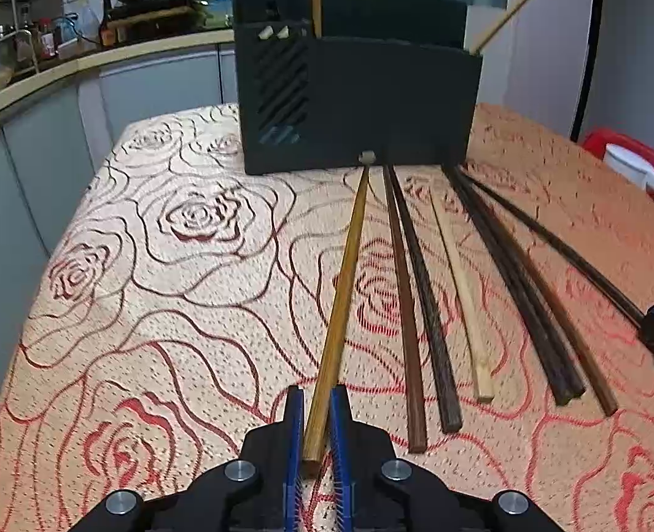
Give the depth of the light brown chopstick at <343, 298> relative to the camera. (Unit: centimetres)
Estimated at 18.8 cm.

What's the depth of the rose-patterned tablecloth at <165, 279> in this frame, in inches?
Estimated at 7.8 in.

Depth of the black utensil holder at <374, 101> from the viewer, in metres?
That's 0.289 m.

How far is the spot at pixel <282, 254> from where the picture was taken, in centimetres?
That's 21.9 cm.

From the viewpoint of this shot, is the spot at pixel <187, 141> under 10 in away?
No.

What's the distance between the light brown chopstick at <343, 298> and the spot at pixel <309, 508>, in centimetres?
About 10.5 cm apart.

